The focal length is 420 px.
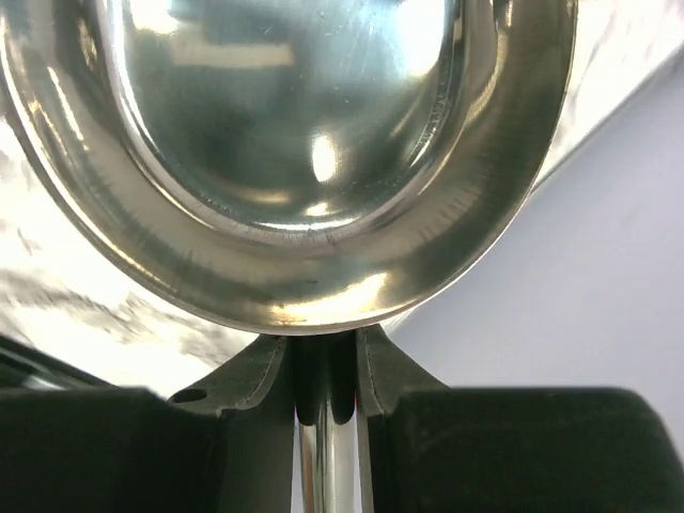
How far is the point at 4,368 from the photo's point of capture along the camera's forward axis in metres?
0.28

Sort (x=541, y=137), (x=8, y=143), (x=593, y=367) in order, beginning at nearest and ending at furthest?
1. (x=541, y=137)
2. (x=8, y=143)
3. (x=593, y=367)

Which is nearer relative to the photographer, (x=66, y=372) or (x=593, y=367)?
(x=66, y=372)

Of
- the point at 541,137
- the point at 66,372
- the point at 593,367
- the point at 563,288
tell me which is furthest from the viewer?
the point at 563,288

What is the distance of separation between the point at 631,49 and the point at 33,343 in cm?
61.6

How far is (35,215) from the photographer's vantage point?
247mm

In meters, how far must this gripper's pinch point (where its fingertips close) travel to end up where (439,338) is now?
0.35

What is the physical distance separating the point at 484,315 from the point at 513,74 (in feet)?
1.25

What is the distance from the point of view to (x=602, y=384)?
0.37 metres

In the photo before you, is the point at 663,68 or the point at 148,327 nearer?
the point at 148,327

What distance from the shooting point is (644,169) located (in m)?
0.48

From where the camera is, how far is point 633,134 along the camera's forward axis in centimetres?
51.5

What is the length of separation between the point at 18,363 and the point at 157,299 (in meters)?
0.10

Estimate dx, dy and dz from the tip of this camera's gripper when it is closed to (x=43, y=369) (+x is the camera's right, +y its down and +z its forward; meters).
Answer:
(-0.207, 0.058, 0.143)

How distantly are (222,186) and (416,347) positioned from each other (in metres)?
0.40

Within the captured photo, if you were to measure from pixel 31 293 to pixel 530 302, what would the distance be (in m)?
0.44

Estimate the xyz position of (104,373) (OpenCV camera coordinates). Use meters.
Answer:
(-0.184, 0.088, 0.317)

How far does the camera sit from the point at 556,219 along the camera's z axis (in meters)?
0.49

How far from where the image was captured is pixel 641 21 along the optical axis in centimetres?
43.5

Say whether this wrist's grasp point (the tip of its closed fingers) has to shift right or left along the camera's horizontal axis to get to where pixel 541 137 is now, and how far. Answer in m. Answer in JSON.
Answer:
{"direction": "right", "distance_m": 0.060}

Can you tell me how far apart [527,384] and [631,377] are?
86 mm

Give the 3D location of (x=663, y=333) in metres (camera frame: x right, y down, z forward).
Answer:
(0.286, 0.068, 0.373)

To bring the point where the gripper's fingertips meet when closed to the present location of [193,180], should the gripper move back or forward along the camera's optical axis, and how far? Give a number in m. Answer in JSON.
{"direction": "back", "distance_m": 0.032}

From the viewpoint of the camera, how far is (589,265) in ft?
1.46

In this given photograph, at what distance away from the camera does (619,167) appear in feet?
1.63

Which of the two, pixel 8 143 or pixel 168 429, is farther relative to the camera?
pixel 8 143

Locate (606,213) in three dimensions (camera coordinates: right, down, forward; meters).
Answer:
(0.295, -0.051, 0.469)
